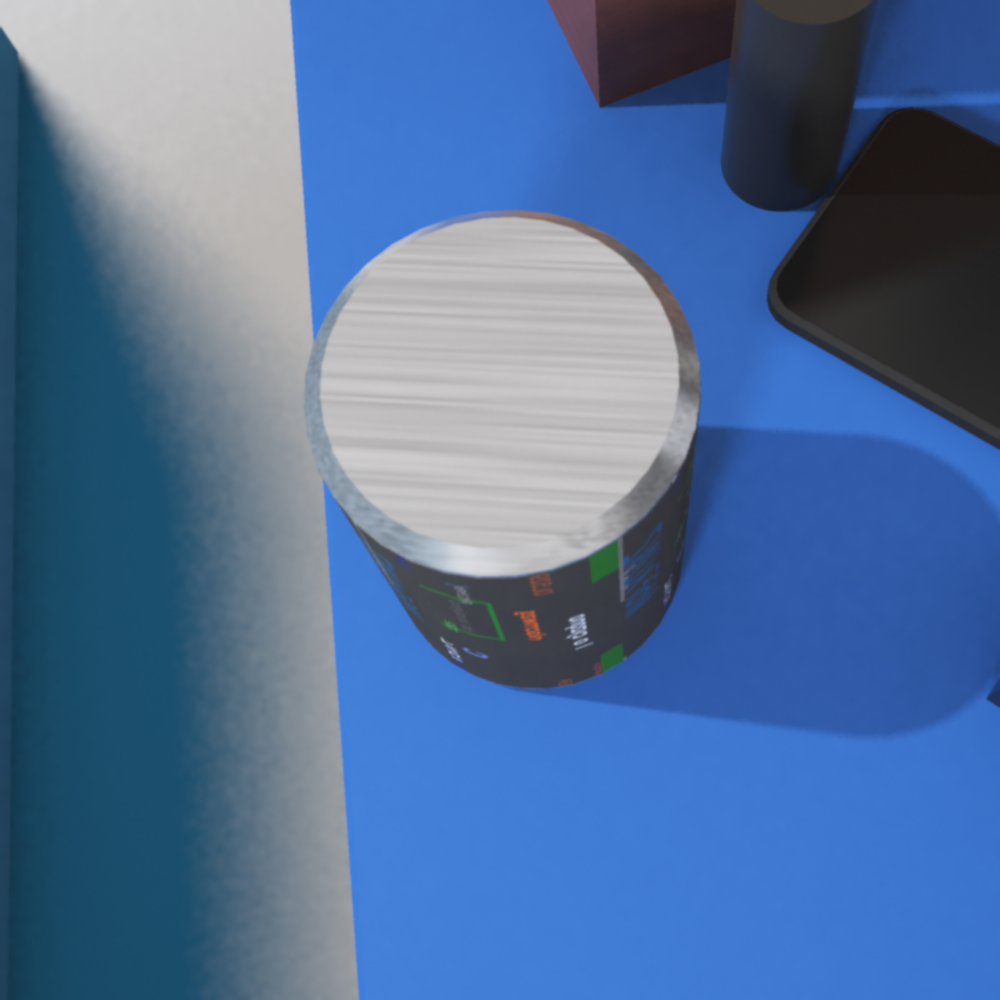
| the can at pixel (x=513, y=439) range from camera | 25 cm |
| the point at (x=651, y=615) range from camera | 32 cm |
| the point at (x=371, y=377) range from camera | 25 cm |
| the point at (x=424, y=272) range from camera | 26 cm |
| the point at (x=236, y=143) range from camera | 112 cm |
